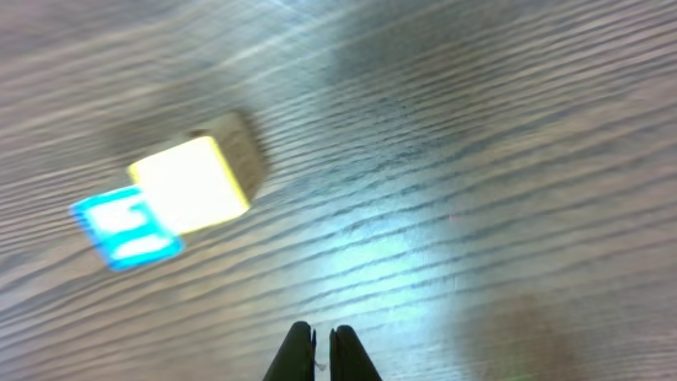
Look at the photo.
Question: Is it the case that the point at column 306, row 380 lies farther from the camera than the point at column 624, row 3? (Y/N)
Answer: N

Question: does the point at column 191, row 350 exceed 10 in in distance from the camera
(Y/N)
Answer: N

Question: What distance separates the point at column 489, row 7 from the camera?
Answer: In camera coordinates, the point at column 489, row 7 has a depth of 5.0 in.

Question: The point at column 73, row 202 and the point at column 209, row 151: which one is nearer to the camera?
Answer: Comparing how far the point at column 73, row 202 and the point at column 209, row 151 are from the camera, the nearer is the point at column 209, row 151.

